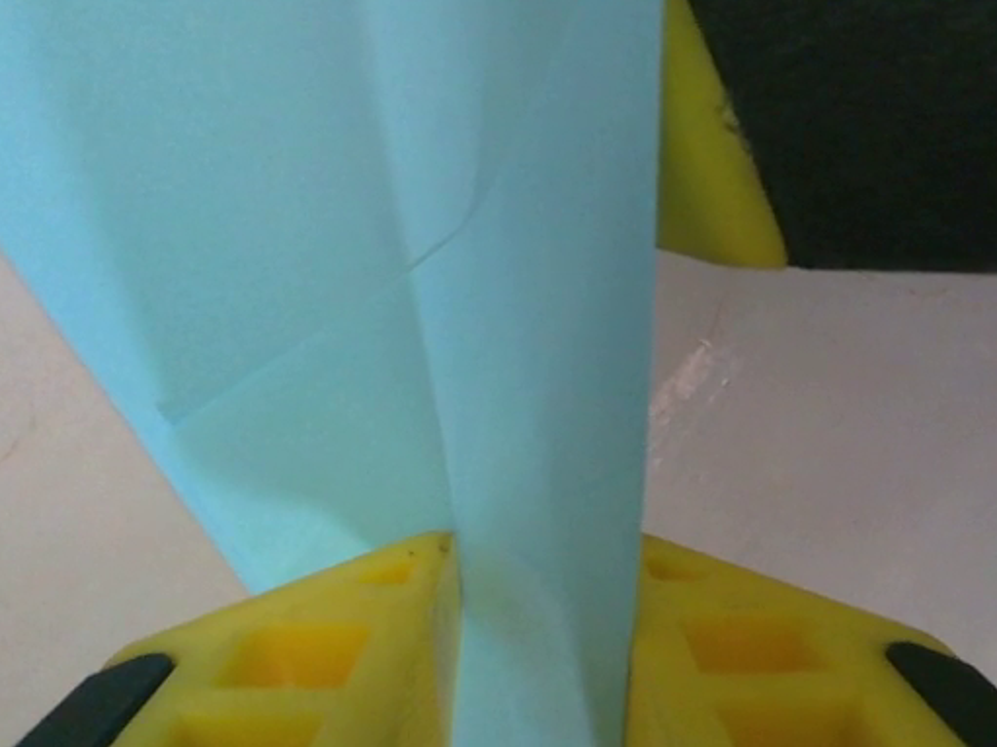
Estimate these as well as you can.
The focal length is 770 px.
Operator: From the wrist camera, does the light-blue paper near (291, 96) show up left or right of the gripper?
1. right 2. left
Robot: 2
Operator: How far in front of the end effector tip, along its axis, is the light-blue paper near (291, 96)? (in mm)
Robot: 23 millimetres
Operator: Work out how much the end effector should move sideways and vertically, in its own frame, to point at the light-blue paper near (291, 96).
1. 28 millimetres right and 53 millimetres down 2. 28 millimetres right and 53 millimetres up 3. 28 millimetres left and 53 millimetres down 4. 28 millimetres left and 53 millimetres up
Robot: 4
